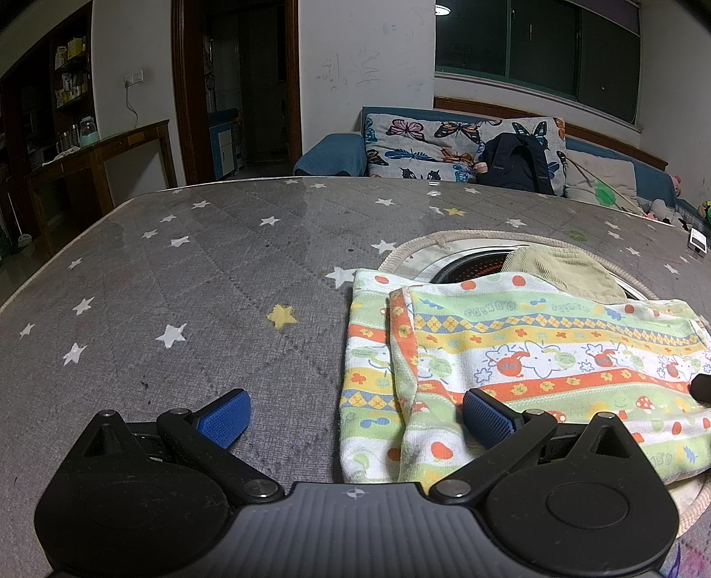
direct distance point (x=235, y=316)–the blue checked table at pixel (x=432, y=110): Not in frame.
patterned garment (x, y): (x=533, y=355)
point (x=340, y=341) observed depth: 18.7 cm.
far object point (x=192, y=324) vs point (x=519, y=183): Point (x=519, y=183).
